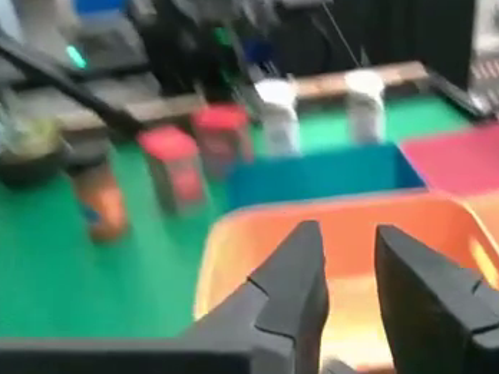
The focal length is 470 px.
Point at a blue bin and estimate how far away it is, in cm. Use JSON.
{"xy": [367, 168], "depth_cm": 52.7}
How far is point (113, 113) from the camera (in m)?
0.735
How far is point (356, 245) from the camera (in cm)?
40.1
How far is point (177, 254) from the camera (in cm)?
48.0
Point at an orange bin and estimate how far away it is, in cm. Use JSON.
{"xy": [425, 214], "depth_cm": 39.0}
